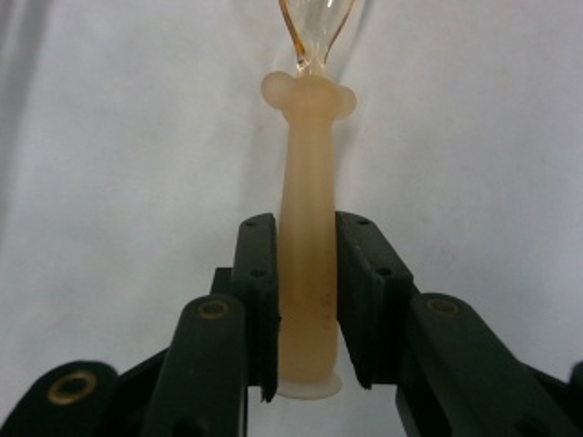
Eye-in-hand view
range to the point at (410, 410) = 6.9 centimetres.
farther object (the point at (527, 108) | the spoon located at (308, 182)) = The point at (527, 108).
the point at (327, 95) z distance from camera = 8.7 centimetres.
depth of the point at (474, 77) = 12.3 centimetres.
